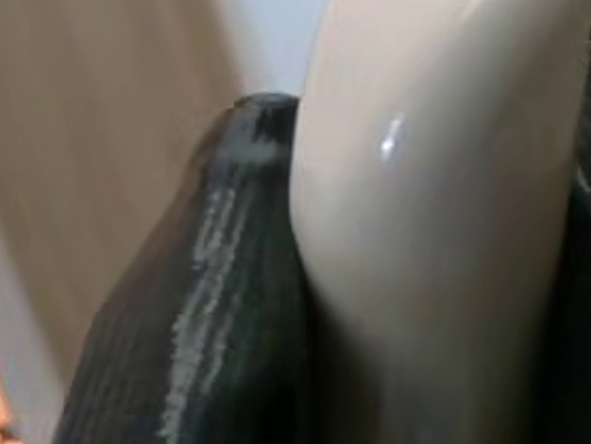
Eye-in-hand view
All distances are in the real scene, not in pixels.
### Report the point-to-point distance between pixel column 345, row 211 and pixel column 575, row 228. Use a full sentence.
The straight-line distance between pixel column 345, row 211 and pixel column 575, row 228 is 0.6 inches.

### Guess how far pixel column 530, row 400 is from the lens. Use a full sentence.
Pixel column 530, row 400 appears at a camera distance of 2.7 inches.

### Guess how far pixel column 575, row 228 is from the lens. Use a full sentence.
Along the camera's viewing axis, pixel column 575, row 228 is 2.4 inches out.

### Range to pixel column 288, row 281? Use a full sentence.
The range from the camera to pixel column 288, row 281 is 2.6 inches.

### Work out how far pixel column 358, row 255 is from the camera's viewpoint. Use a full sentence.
The scene depth at pixel column 358, row 255 is 2.5 inches.

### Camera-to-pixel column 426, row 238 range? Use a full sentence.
From the viewpoint of this photo, pixel column 426, row 238 is 2.4 inches away.

